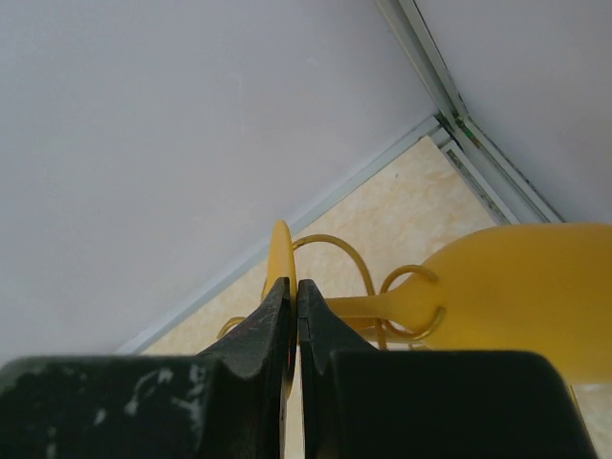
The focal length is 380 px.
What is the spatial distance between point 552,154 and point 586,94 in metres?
0.14

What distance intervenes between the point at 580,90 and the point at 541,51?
0.04 metres

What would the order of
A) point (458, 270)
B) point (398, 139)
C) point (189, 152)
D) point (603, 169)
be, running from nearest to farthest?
1. point (458, 270)
2. point (603, 169)
3. point (189, 152)
4. point (398, 139)

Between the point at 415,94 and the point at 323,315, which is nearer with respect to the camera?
the point at 323,315

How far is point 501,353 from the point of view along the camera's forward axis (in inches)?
1.37

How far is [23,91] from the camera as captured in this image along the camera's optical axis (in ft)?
1.21

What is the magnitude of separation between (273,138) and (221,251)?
0.27 metres

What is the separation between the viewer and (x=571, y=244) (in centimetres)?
15.4

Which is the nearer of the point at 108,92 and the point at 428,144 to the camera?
the point at 108,92

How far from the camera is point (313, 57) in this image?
0.45 meters

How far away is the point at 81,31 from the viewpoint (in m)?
0.34

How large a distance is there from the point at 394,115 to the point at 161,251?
443 millimetres

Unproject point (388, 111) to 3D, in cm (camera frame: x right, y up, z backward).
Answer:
(12.3, 18.0, -55.4)

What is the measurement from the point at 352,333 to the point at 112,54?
1.312ft

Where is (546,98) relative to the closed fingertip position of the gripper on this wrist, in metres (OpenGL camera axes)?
(0.189, 0.123, -0.137)

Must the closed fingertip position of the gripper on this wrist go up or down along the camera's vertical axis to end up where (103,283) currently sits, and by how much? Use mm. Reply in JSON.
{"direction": "down", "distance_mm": 71}

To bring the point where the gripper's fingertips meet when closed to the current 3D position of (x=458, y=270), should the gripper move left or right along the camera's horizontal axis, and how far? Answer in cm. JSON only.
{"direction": "right", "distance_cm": 6.9}

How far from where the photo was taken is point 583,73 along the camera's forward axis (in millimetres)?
220

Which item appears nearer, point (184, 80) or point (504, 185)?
point (184, 80)

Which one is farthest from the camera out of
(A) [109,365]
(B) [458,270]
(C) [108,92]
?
(C) [108,92]

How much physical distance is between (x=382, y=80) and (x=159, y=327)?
2.236ft

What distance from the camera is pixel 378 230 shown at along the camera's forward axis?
57.3cm

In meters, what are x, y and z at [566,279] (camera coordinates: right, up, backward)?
(0.104, -0.019, -0.147)

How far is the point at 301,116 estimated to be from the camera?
510 mm

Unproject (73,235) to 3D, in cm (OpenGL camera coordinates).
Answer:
(-34.3, -0.5, -54.7)

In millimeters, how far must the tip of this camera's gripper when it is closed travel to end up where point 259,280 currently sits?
550

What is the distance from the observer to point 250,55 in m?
0.42
